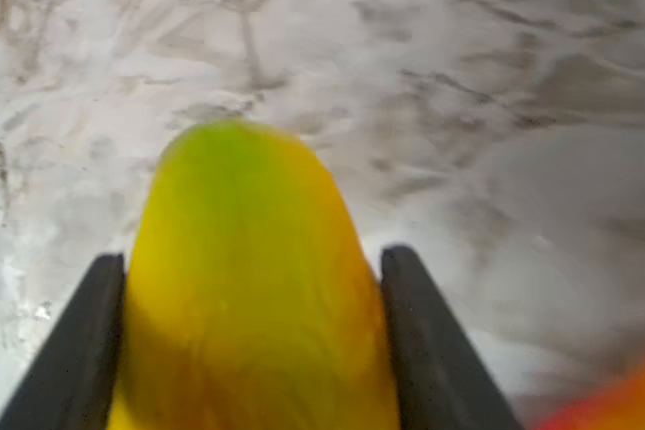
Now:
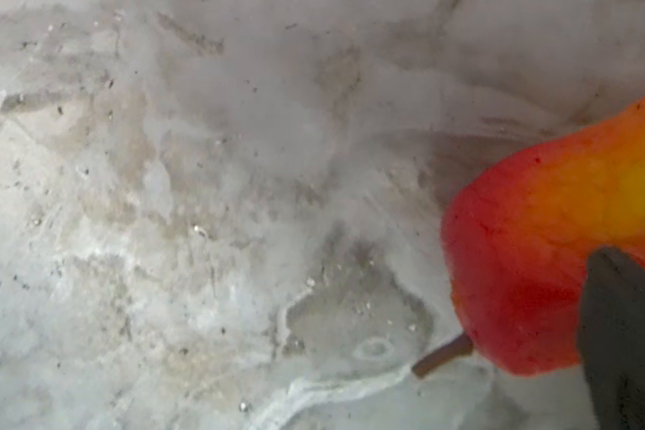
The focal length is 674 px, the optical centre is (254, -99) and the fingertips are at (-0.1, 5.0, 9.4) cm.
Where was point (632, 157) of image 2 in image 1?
out of view
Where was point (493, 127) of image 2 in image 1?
[536, 382]
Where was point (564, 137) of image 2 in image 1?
[595, 394]
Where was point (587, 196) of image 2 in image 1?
out of view
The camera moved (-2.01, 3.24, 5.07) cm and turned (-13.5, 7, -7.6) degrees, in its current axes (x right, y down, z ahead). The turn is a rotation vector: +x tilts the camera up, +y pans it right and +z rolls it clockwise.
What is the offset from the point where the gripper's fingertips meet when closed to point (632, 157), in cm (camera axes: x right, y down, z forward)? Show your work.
In image 1: out of view, so can't triangulate
Depth ≈ 13.9 cm
Right of the camera ≈ 7.8 cm
Down from the camera ≈ 5.0 cm
From the fingertips = (right, down, depth) - fingertips = (7.8, 5.0, 13.9) - (-0.1, 5.0, 9.4) = (7.9, 0.0, 4.5) cm
Would the fingertips close on that exact spot? no
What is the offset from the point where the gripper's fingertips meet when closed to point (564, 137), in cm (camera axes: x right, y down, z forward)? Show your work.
In image 1: (595, 394)
Lens distortion: small
With the camera's turn undone = (595, 394) rotated by (13.5, -7, 7.6) degrees = (415, 196)
Disparity in x = 415 - 564 = -149 px
Pixels from centre = 415 - 254 = 161 px
Depth = (focal length · move right - pixels from centre · move ahead) / disparity = (674 · (-2.01) - 161 · 5.07) / (-149) = (-1354.74 - 816.27) / (-149) = -2171.01 / (-149) = 14.6 cm
Right of the camera ≈ 6.7 cm
Down from the camera ≈ 4.8 cm
From the fingertips = (right, down, depth) - fingertips = (6.7, 4.8, 14.6) - (-0.1, 5.0, 9.4) = (6.8, -0.2, 5.2) cm
Would the fingertips close on that exact spot? no
